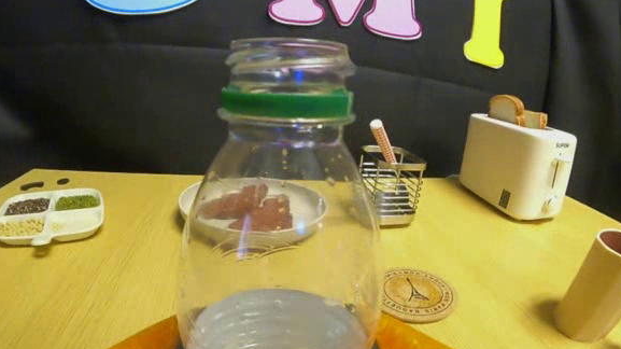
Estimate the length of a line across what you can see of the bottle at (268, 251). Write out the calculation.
Physical size ≈ 5.4 cm
Opposite edges: (182, 246), (379, 259)
Size in pixels = √((379 - 182)² + (259 - 246)²) = 197 px
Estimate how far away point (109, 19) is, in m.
0.51
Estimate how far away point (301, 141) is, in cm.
8.5
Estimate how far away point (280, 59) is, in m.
0.08
